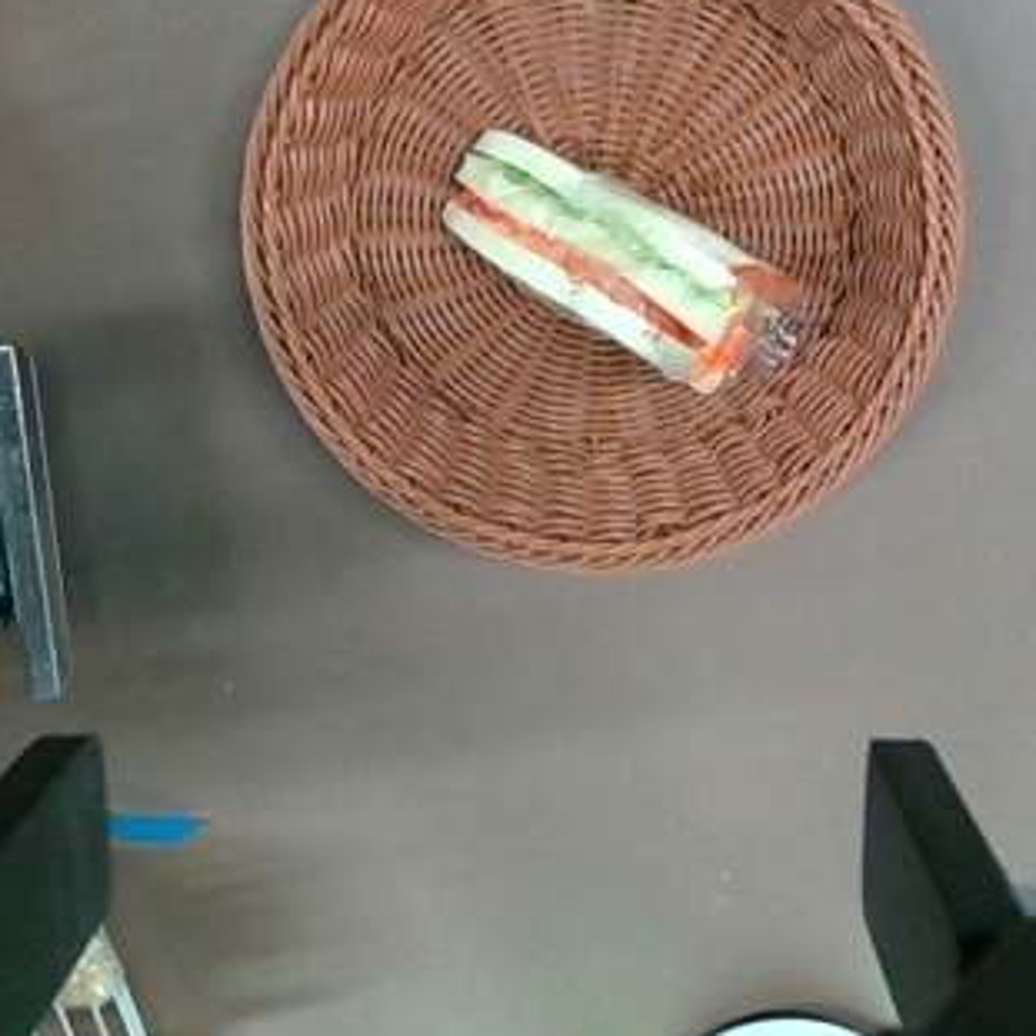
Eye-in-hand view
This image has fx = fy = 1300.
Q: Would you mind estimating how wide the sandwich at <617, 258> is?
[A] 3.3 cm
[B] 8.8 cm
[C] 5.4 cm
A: C
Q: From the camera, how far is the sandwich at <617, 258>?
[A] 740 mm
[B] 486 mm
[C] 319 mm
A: B
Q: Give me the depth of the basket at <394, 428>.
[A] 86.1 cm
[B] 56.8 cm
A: B
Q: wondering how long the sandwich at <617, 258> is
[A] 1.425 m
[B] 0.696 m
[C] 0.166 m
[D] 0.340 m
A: C
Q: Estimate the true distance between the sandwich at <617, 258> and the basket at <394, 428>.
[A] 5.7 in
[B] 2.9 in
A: A
